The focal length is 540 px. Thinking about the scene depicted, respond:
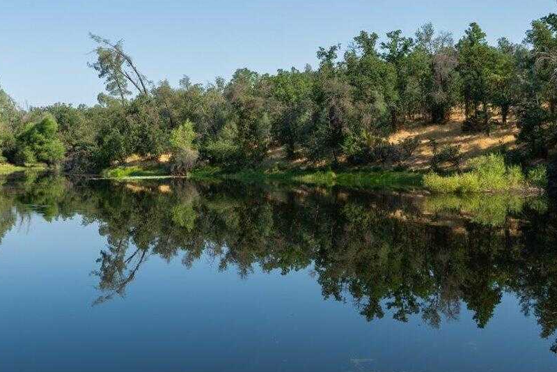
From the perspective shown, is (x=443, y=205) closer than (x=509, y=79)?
Yes

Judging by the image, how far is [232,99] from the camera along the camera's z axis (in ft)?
261

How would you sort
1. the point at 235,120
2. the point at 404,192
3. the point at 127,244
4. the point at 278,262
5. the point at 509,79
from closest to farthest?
the point at 278,262 < the point at 127,244 < the point at 404,192 < the point at 509,79 < the point at 235,120

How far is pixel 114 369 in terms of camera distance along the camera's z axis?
997 cm

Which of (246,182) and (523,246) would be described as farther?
(246,182)

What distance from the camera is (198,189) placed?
53.3 metres

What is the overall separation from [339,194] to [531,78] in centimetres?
2531

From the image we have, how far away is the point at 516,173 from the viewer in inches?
1831

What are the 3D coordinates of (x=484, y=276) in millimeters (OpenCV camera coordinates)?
(6354, 2793, 17075)

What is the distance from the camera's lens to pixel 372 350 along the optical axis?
11248mm

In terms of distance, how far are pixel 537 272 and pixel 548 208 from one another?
60.4ft

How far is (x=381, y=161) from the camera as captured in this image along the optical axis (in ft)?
207

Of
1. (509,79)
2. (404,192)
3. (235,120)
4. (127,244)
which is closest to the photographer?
(127,244)

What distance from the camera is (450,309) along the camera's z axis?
45.9 feet

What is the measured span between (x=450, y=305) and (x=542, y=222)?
16073 mm

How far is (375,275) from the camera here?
17.3 meters

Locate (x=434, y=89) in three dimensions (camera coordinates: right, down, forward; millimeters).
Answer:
(19506, -12071, 69355)

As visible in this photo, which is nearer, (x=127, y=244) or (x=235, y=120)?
(x=127, y=244)

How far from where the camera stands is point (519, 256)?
65.0ft

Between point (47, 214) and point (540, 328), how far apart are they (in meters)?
31.1

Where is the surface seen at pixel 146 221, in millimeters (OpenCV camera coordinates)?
(-7620, 2070, 30629)

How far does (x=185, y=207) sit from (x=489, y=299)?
25.7m

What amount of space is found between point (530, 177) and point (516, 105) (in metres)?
15.0
